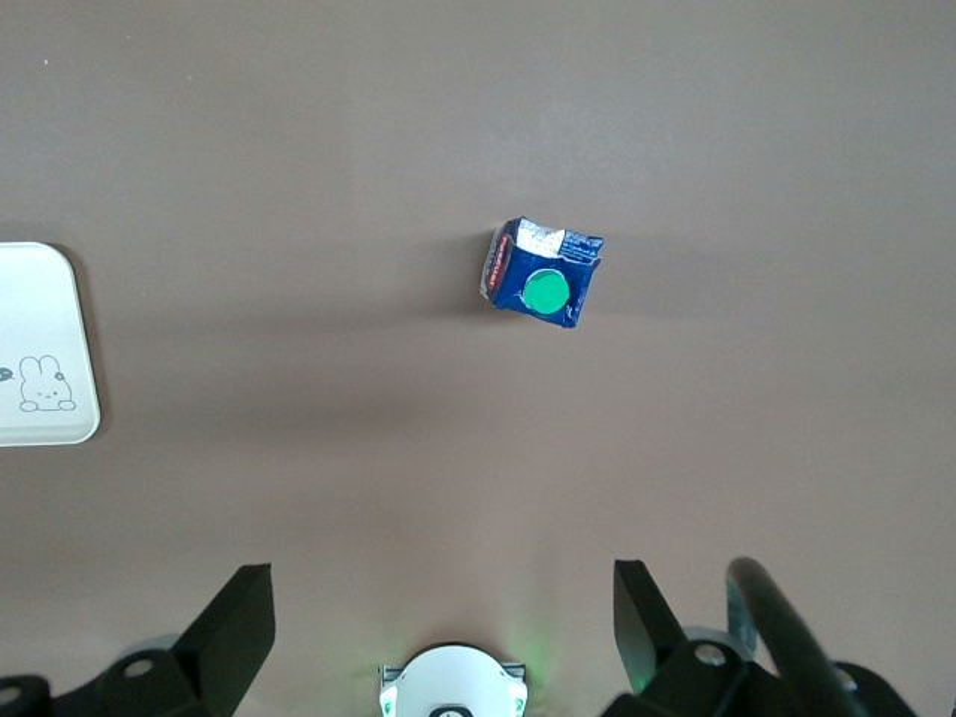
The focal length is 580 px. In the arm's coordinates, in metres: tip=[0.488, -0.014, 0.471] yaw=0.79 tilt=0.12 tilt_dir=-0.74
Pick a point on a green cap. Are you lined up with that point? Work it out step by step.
Green cap: pixel (545, 295)
Where the gripper would land: (464, 313)
Offset right in the picture ~ 0.062 m
Offset up in the picture ~ 0.044 m
Picture right, in the arm's axes = (cos(yaw), sin(yaw)) = (cos(0.79), sin(0.79)) = (0.704, 0.710)
Picture up, in the arm's axes = (-sin(yaw), cos(yaw)) = (-0.710, 0.704)
Move = offset right * picture right + offset up * picture up = 0.062 * (0.704, 0.710) + 0.044 * (-0.710, 0.704) = (0.012, 0.075) m
New position = tip + move = (0.488, -0.014) + (0.012, 0.075) = (0.500, 0.061) m
Distance to move = sqrt(0.012**2 + 0.075**2) = 0.076 m
Lined up (within 0.02 m)? 0.076 >= 0.02, so no
